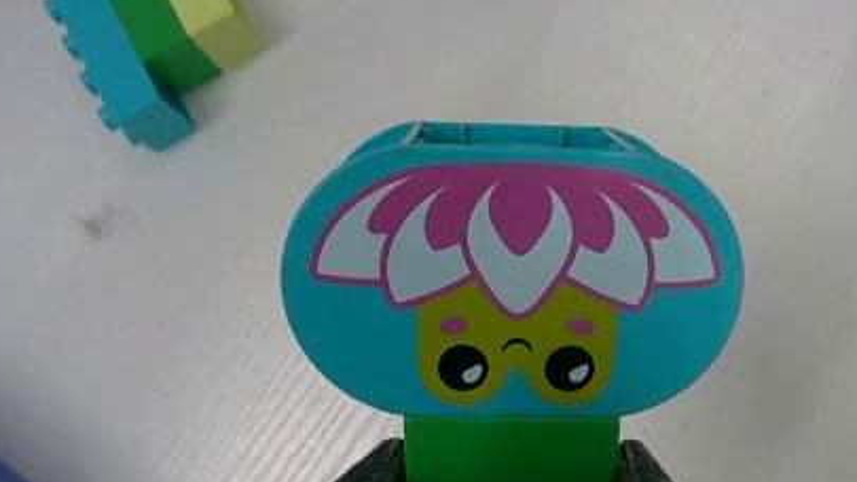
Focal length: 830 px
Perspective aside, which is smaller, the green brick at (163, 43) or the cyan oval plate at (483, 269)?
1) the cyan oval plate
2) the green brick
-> 2
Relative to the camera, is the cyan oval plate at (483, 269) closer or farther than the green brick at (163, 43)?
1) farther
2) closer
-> 2
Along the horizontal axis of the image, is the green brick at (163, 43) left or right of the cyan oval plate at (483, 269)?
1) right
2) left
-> 2
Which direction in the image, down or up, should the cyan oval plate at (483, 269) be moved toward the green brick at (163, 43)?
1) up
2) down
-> 1
